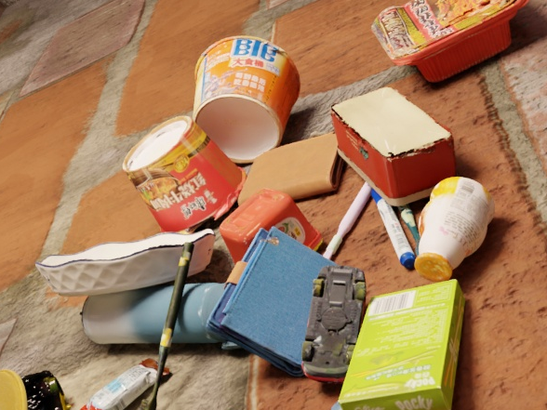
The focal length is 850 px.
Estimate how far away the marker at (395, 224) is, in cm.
89.5
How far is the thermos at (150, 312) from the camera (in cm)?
91.3
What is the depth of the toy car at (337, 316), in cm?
78.4
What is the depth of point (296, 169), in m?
1.053
